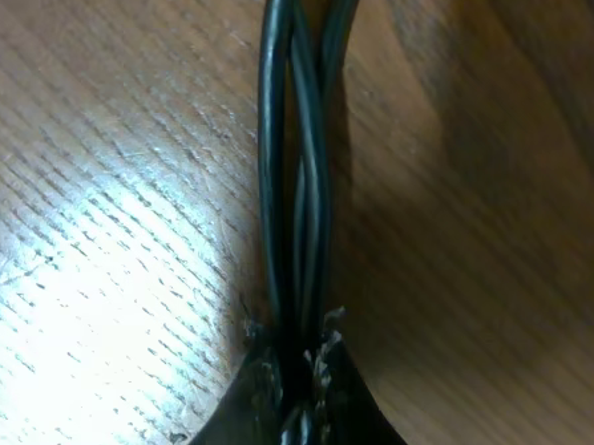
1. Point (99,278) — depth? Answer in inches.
3.6 inches
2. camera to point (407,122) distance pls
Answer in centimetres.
8.6 centimetres
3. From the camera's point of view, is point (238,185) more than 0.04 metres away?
yes
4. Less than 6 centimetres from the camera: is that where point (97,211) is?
no
